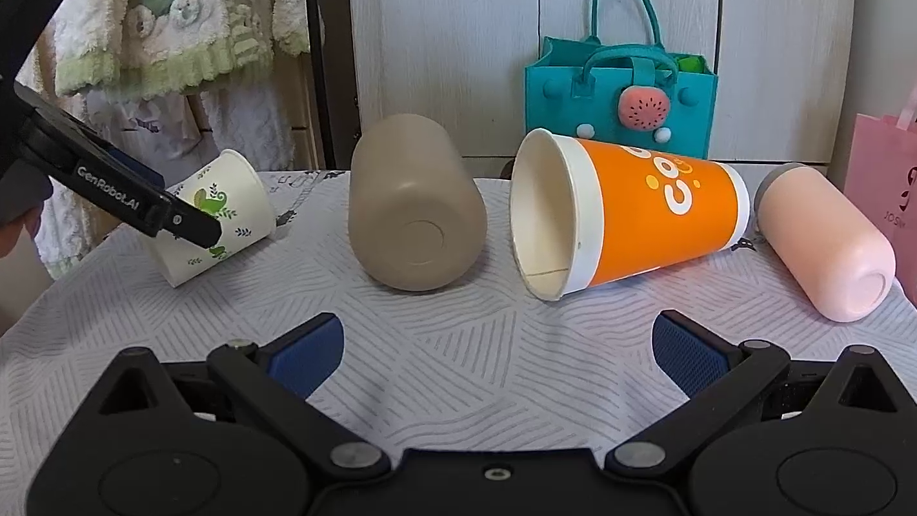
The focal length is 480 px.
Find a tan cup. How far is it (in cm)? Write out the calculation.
Position in the image: (416, 227)
Opposite edges: (349, 202), (483, 202)
Span in the image = 483 − 349 = 134 px
Actual span ≈ 7.2 cm
Depth = focal length × actual span ÷ span in the image = 480 × 7.2 ÷ 134 = 25.8 cm
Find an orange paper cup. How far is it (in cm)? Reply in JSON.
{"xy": [599, 213], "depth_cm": 22.6}
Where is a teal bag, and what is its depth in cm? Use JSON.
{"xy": [584, 88], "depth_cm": 69.2}
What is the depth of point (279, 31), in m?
0.776
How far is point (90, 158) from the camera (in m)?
0.154
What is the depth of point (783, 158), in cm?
94.5
